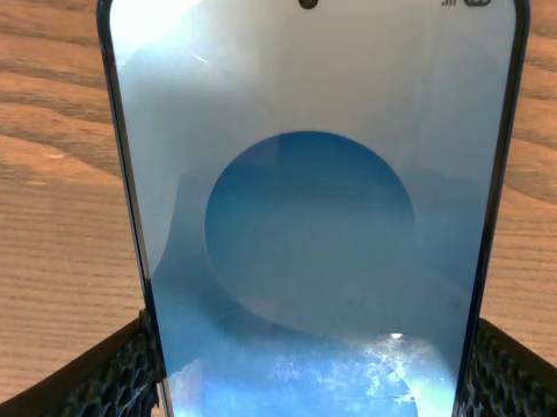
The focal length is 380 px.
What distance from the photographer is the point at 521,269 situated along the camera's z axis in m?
0.132

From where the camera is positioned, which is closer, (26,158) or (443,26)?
(443,26)

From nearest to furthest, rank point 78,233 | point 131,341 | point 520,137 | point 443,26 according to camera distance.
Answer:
point 443,26 → point 131,341 → point 520,137 → point 78,233

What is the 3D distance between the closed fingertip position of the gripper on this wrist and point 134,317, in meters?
0.084

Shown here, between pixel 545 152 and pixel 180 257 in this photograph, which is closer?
pixel 180 257

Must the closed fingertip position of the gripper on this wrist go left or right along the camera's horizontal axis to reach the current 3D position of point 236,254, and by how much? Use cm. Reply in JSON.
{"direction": "left", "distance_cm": 1.7}

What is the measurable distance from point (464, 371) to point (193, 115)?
0.268 feet

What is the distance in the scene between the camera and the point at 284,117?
0.069 meters

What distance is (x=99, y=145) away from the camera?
136 mm

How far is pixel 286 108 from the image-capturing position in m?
0.069

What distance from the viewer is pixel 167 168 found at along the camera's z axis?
75 millimetres

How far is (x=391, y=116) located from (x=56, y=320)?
149 mm

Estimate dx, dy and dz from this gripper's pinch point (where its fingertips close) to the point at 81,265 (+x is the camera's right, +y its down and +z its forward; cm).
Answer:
(-8.1, -1.2, 5.2)

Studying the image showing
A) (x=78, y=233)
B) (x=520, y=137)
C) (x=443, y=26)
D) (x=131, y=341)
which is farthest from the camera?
(x=78, y=233)

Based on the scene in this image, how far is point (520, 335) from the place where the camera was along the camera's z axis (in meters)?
0.138

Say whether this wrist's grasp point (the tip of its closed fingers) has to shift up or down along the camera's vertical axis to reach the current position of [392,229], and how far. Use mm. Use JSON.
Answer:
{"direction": "up", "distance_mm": 30}

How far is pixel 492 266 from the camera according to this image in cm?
13.3

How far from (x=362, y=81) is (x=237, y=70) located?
22mm

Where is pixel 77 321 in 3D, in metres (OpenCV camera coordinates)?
(-0.077, 0.044, 0.153)

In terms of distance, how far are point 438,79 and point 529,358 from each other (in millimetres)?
57

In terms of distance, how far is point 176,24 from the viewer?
0.217ft

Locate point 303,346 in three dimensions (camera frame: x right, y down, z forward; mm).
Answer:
(6, 31, 85)

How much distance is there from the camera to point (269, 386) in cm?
8.9

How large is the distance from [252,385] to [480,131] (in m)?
0.075

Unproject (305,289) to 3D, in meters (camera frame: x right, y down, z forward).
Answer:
(0.006, 0.017, 0.080)

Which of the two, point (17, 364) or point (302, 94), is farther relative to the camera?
point (17, 364)

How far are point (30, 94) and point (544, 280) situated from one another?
0.637ft
